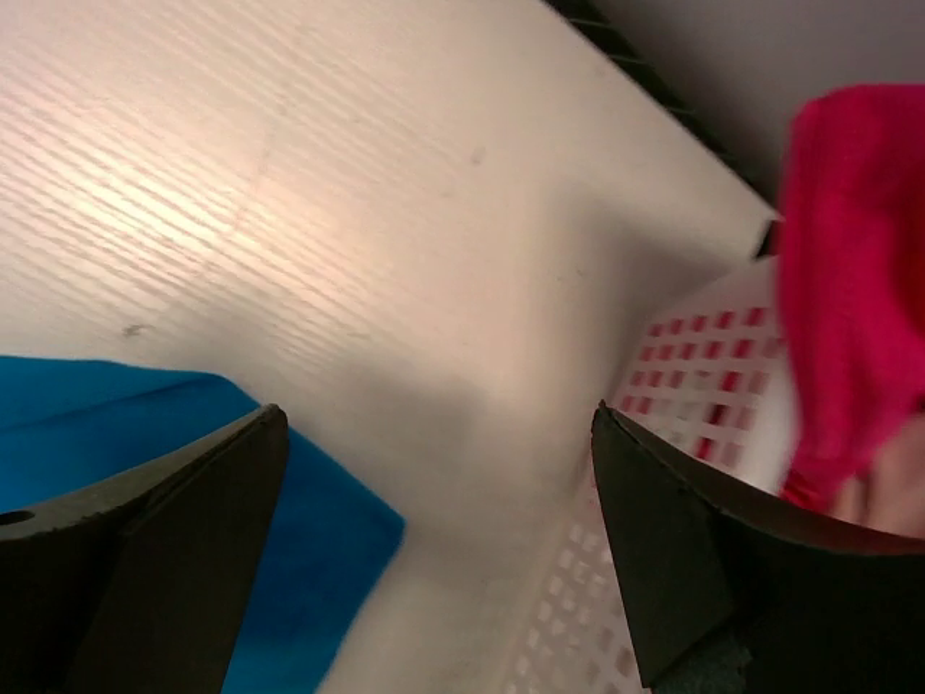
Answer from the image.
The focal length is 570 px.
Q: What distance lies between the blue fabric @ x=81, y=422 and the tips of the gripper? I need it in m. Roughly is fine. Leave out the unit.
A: 0.11
